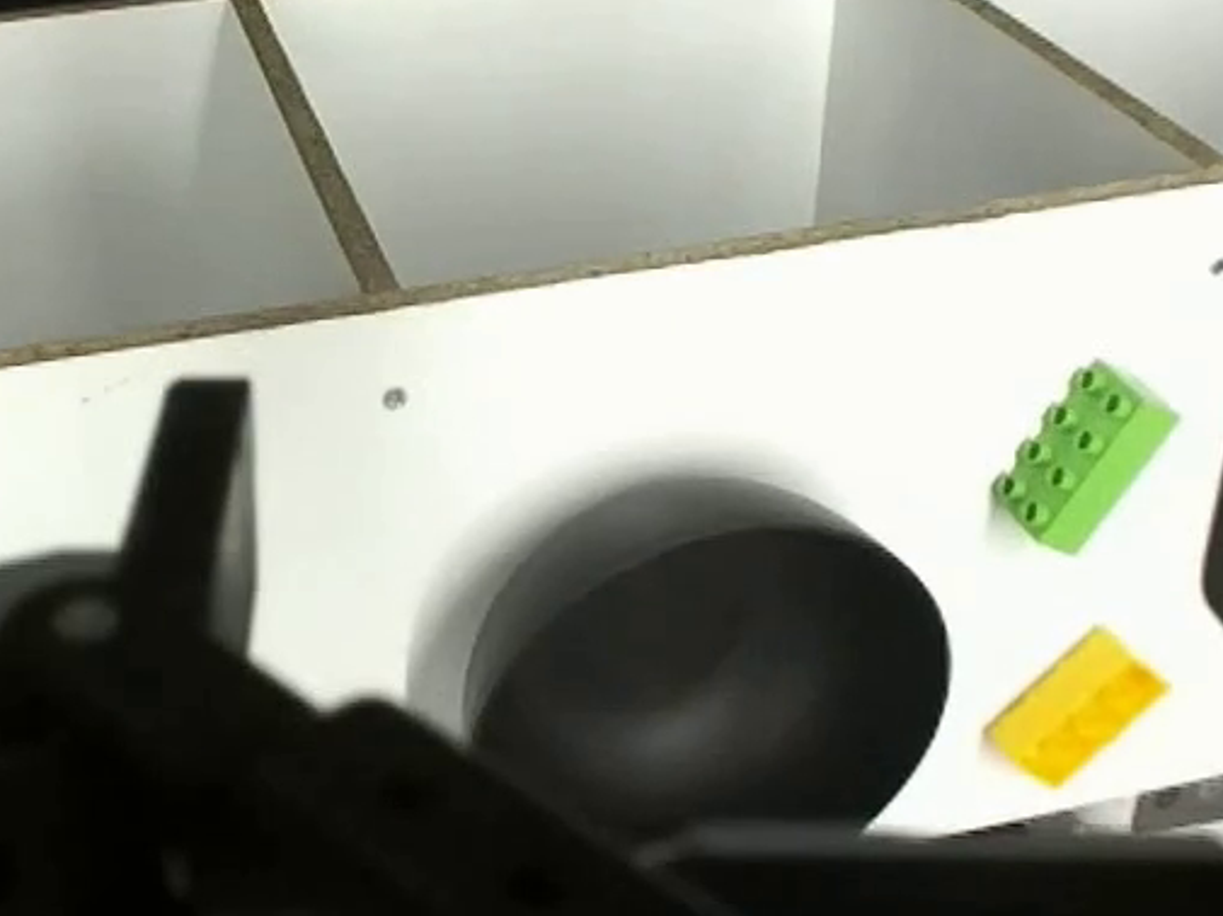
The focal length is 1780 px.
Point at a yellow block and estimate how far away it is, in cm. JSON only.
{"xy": [1078, 706], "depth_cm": 75.0}
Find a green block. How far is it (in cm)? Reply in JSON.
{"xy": [1100, 432], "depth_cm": 67.4}
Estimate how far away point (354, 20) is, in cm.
85.4
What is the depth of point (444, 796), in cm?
9.0
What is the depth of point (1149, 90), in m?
1.00
